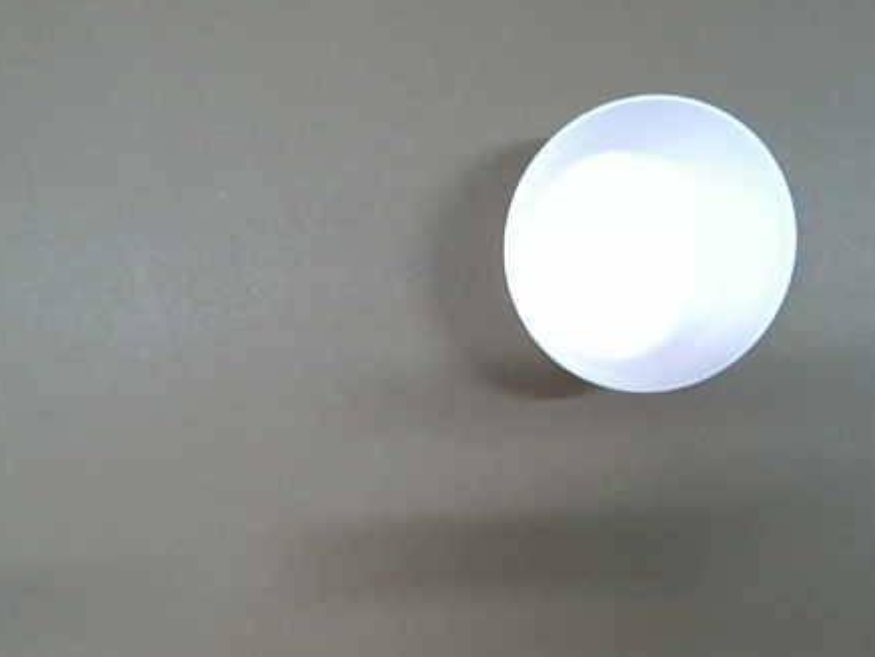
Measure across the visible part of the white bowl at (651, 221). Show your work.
Real size ~ 12.2 cm
Edges: (650, 95), (650, 391)
Apparent size = 391 - 95 = 296 px
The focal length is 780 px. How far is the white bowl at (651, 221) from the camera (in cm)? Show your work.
Distance = focal length * real size / apparent size = 780 * 12.2 / 296 = 32.1 cm
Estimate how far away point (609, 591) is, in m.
0.378
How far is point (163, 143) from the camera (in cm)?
35.5
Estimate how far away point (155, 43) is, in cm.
35.0
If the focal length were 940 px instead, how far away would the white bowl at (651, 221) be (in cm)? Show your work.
Distance = focal length * real size / apparent size = 940 * 12.2 / 296 = 38.7 cm
